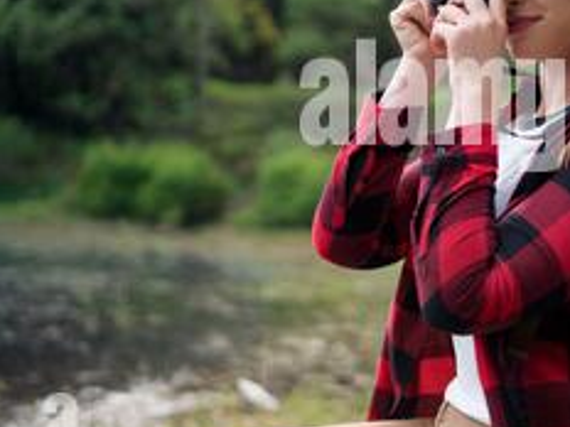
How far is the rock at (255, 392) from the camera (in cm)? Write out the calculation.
Edges: (235, 382), (279, 409)
Physical size ≈ 33.1 cm
Size in pixels = sqrt((279 - 235)^2 + (409 - 382)^2) = 52 px
Focal length ≈ 1050 px
Distance = focal length * physical size / size in pixels = 1050 * 33.1 / 52 = 668.4 cm
